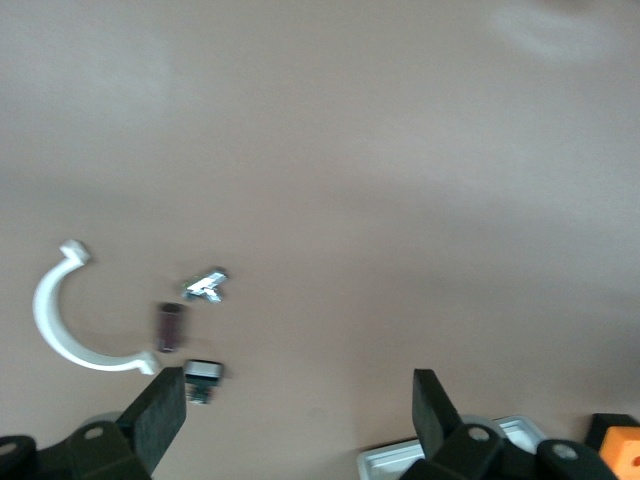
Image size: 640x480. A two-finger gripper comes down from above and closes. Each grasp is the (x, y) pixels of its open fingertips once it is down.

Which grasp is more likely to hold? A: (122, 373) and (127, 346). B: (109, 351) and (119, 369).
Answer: B

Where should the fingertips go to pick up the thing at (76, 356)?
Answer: [[28, 318], [73, 299]]

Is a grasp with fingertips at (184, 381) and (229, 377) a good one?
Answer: Yes

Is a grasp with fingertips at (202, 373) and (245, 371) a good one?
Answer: No

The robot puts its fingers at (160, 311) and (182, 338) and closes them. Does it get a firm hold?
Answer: No

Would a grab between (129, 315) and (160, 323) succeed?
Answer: No

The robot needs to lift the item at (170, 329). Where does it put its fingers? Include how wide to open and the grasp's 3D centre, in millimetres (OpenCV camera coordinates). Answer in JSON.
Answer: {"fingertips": [[153, 323], [189, 327]], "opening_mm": 47, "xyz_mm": [-205, 110, 522]}

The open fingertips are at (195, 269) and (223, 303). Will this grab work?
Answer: Yes

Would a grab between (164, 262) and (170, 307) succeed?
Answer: No

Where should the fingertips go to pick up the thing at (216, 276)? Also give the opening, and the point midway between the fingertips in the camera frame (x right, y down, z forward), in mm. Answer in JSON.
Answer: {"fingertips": [[202, 263], [206, 305]], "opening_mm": 60, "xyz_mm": [-157, 54, 514]}

